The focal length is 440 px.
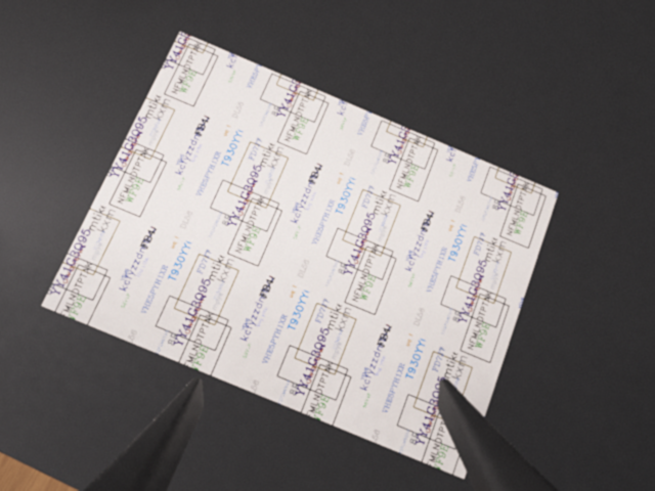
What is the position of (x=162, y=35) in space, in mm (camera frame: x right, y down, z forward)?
(-118, -150, 307)

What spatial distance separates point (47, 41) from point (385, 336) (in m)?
0.310

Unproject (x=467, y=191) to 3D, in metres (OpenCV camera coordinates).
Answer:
(0.100, -0.038, 0.316)

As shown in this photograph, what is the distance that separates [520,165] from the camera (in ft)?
1.062

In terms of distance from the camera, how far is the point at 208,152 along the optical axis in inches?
11.77

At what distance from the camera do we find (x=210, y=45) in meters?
0.309

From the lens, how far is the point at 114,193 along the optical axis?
0.946 ft

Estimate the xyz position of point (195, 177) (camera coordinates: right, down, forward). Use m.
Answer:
(-0.090, -0.047, 0.296)

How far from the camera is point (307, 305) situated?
0.293 m

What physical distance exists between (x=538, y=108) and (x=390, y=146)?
0.118 meters

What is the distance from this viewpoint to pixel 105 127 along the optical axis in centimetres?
29.4

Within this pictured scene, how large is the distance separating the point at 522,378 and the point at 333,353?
0.432 feet

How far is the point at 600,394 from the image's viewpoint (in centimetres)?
30.7

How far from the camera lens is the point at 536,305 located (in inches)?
12.24

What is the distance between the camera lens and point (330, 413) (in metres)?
0.285

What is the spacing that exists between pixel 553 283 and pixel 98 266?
0.312 metres
